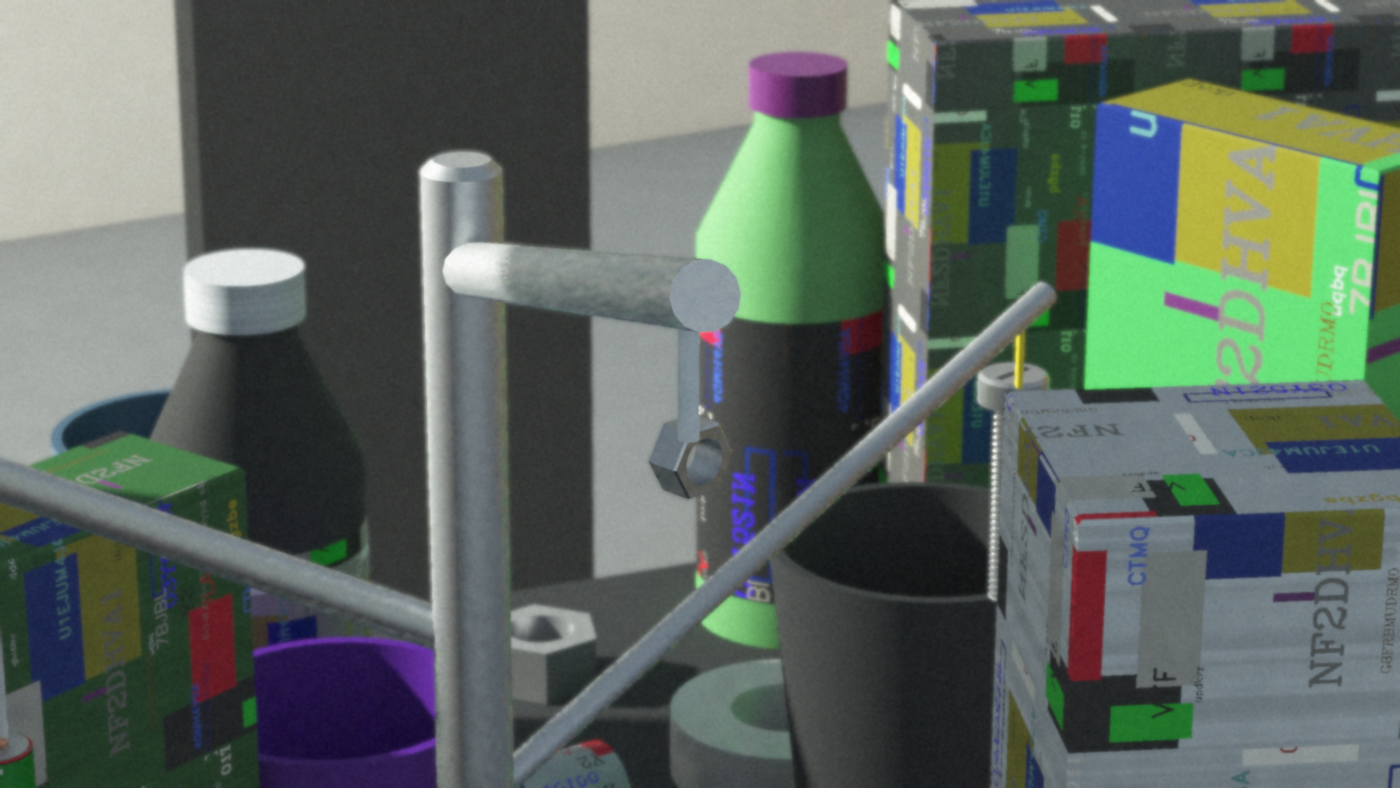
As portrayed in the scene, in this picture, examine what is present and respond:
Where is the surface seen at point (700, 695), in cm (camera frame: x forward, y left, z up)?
(96.9, 0.0, -8.7)

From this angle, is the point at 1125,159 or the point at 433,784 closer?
the point at 433,784

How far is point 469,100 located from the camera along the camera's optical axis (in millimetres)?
2310

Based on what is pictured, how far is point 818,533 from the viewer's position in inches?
34.31

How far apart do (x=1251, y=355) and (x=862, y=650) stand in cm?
14.3

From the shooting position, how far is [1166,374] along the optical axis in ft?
2.973

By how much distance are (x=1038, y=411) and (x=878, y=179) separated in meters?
3.829

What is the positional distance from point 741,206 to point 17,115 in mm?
3263

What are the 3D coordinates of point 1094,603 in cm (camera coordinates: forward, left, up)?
(58.9, -6.9, -3.7)

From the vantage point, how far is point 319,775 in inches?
30.34

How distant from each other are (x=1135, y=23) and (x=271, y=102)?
4.471 ft

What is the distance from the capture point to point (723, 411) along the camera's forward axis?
1029 millimetres

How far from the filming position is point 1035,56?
0.944 meters

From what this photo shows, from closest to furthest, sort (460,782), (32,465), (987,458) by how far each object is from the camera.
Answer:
(460,782) < (32,465) < (987,458)

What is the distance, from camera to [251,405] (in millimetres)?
848

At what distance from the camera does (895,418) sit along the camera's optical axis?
0.682 m

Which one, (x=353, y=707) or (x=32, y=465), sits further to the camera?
(x=353, y=707)

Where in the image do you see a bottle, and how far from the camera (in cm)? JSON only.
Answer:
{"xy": [788, 319], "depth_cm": 100.9}
